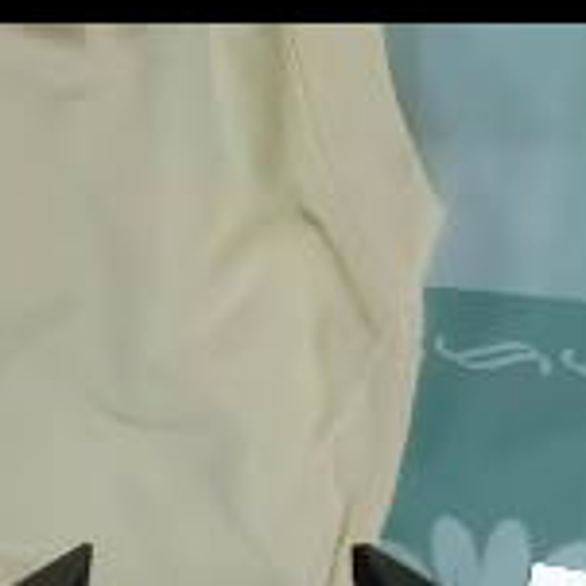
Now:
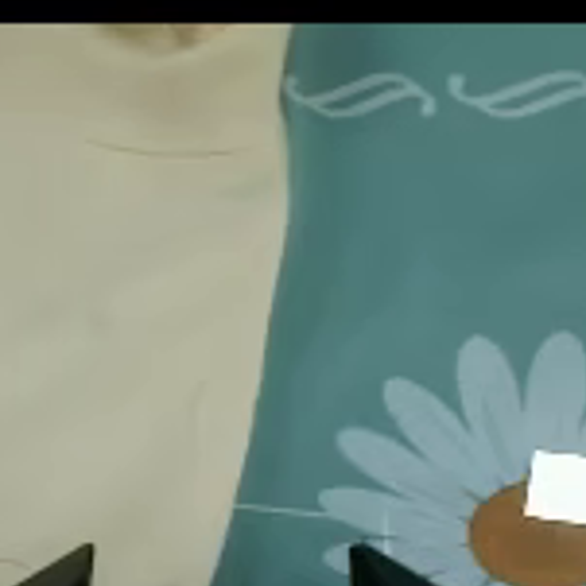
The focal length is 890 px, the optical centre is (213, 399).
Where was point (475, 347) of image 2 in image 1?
[444, 523]
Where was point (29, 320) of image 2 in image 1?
[103, 469]
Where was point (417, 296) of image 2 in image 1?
[402, 482]
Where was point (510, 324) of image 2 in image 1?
[470, 509]
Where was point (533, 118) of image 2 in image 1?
[489, 370]
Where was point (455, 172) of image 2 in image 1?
[433, 399]
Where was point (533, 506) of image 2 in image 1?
out of view
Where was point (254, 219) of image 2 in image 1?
[283, 415]
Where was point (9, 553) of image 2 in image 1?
out of view
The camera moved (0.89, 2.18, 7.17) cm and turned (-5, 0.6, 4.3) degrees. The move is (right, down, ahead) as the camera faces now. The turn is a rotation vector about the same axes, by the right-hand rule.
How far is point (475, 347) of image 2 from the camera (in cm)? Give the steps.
Same point in image 1: (444, 523)
Lens distortion: small
Without the rotation = (444, 523) rotated by (5, -0.6, -4.3) degrees = (438, 427)
Parallax in y = 427 - 347 = 80 px
Pixels from centre = 427 - 399 = 28 px
Depth = (focal length * move down - pixels from centre * move ahead) / parallax = (890 * 2.18 - 28 * 7.17) / 80 = (1940.2 - 200.76) / 80 = 1739.44 / 80 = 21.7 cm
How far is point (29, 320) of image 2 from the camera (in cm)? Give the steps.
Same point in image 1: (103, 469)
Lens distortion: small
Without the rotation = (103, 469) rotated by (5, -0.6, -4.3) degrees = (97, 400)
Parallax in y = 400 - 320 = 80 px
Pixels from centre = 400 - 399 = 1 px
Depth = (focal length * move down - pixels from centre * move ahead) / parallax = (890 * 2.18 - 1 * 7.17) / 80 = (1940.2 - 7.17) / 80 = 1933.03 / 80 = 24.2 cm
